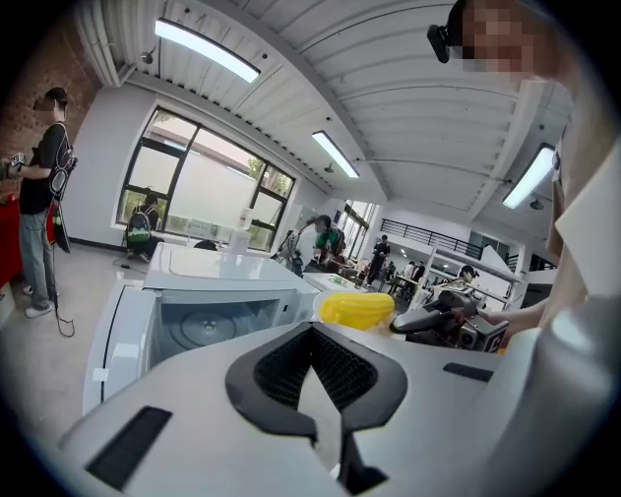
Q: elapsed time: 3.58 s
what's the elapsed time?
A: The elapsed time is 3.58 s.
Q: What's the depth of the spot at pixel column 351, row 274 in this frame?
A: 5.00m
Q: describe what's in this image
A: A fisheye view over a black gripper shows an open white microwave and a yellow object on a light surface, with several people around a bright room with large windows and ceiling lights.
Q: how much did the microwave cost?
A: Can't tell from the photo.
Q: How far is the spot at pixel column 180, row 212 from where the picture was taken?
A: 2.35m
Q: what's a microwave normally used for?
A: Heating food.
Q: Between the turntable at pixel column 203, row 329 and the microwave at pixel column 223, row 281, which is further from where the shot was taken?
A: the turntable
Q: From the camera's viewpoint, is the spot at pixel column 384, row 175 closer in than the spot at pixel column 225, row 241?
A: yes
